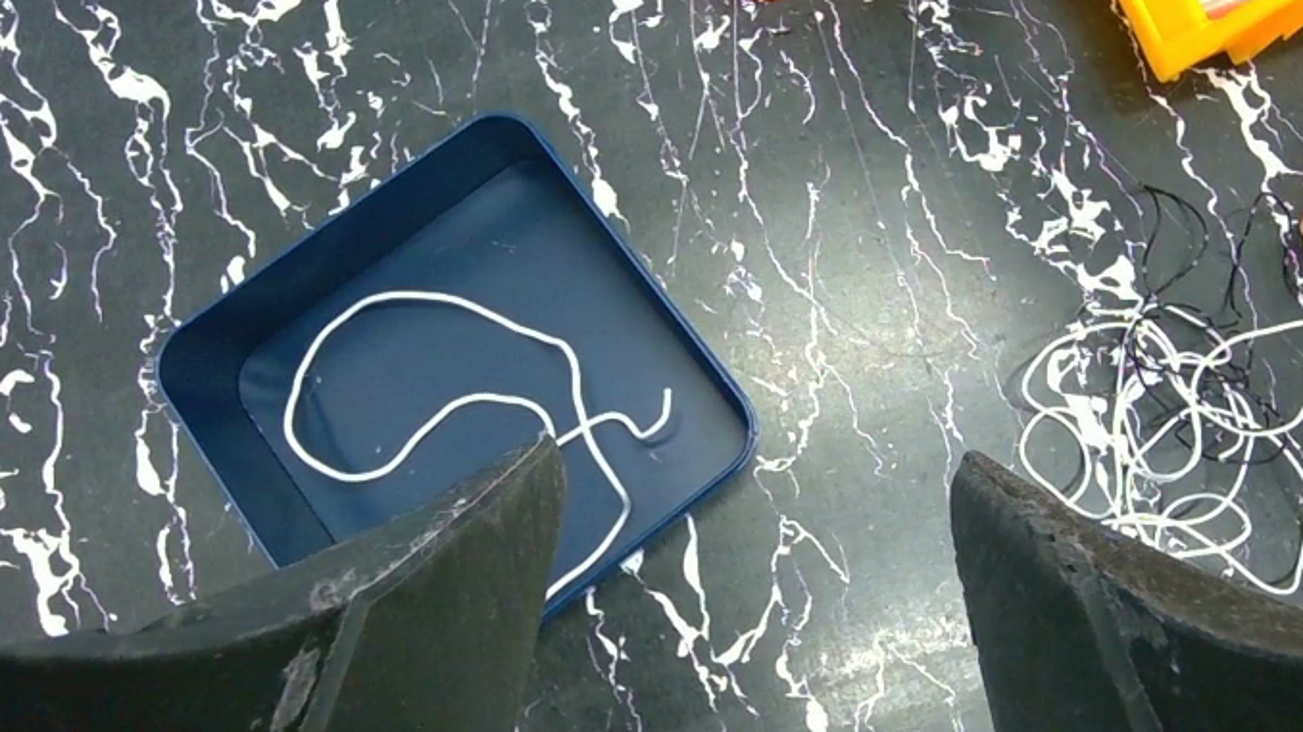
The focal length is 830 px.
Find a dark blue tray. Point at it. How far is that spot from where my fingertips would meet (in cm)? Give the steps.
Where the fingertips would meet: at (749, 458), depth ≈ 14.9 cm
Dark blue tray: at (214, 342), depth ≈ 35.4 cm
Forward = object depth - fingertip depth = 35.4 - 14.9 = 20.5 cm
Right of the fingertips ≈ -23.3 cm
Down from the fingertips ≈ -2.5 cm
Straight-line distance = √(forward² + right² + down²) = √(20.5² + (-23.3)² + (-2.5)²) = 31.1 cm
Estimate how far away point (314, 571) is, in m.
0.088
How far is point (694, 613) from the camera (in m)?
0.372
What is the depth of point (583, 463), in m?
0.378
